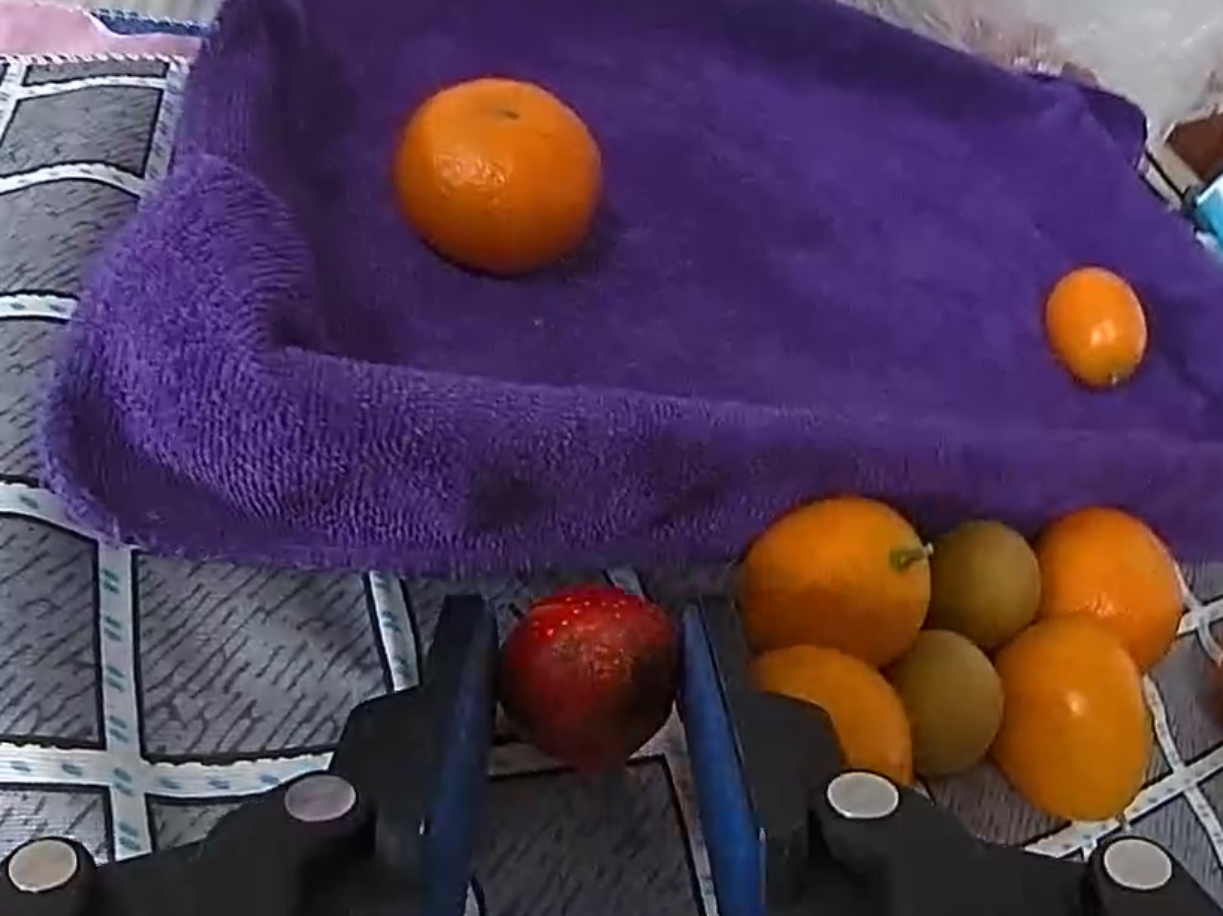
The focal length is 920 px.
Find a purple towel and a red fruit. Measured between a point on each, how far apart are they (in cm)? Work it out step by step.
Purple towel: pixel (821, 259), depth ~ 24.0 cm
Red fruit: pixel (588, 662), depth ~ 11.3 cm
Offset in the image plane ~ 9.4 cm
Depth offset = 24.0 - 11.3 = 12.7 cm
Total distance = sqrt(offset in the image plane**2 + depth offset**2) = sqrt(9.4**2 + 12.7**2) = 15.8 cm
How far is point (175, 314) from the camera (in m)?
0.109
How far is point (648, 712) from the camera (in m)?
0.114
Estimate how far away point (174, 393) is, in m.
0.111
